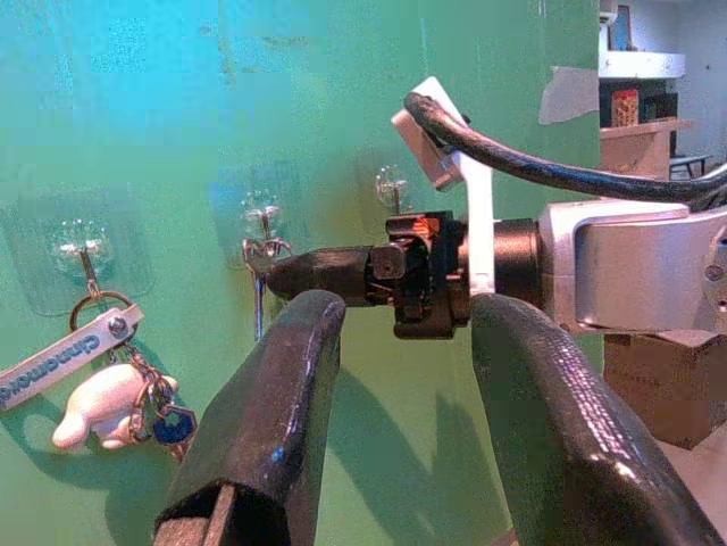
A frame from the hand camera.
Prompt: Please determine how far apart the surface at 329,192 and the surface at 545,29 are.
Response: 0.243m

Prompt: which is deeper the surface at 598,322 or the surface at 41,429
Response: The surface at 41,429

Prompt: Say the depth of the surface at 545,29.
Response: 0.374m

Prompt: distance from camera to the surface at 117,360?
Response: 0.218m

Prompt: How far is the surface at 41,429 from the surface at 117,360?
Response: 0.045m

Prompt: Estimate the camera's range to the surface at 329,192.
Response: 0.284m

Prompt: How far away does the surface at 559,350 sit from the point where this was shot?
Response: 0.072m

